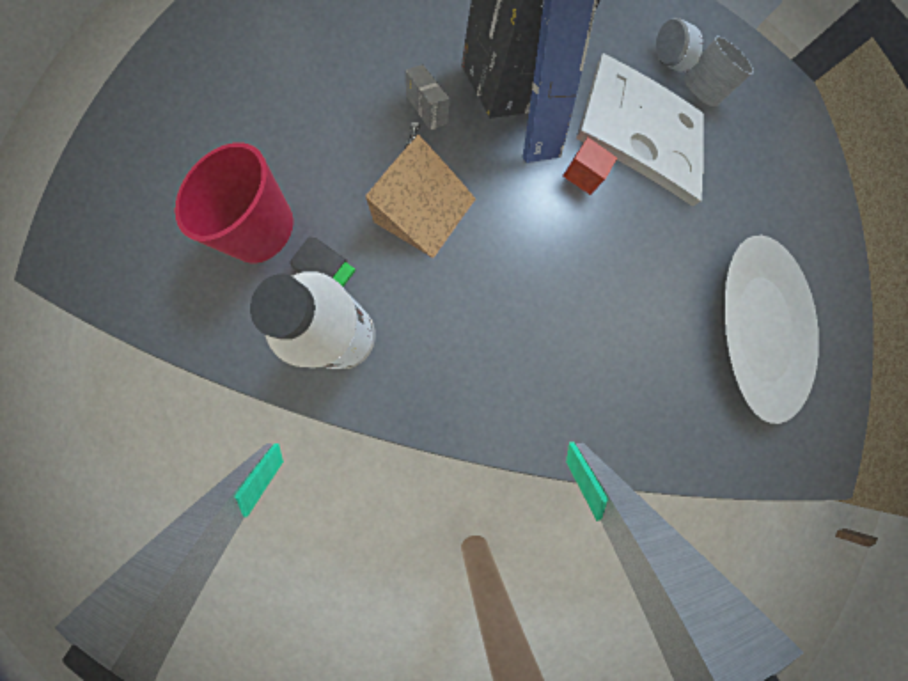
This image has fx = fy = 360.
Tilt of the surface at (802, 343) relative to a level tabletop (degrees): 23
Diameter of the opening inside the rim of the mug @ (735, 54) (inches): 2.7
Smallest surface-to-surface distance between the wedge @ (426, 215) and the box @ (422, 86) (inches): 1.8
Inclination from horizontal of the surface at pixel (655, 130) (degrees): 1
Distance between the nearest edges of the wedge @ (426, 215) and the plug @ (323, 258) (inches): 1.7
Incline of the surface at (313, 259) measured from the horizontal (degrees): 0
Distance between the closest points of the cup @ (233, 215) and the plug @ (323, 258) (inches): 0.8
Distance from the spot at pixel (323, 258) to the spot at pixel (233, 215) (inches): 4.4
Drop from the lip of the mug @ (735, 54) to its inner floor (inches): 3.5
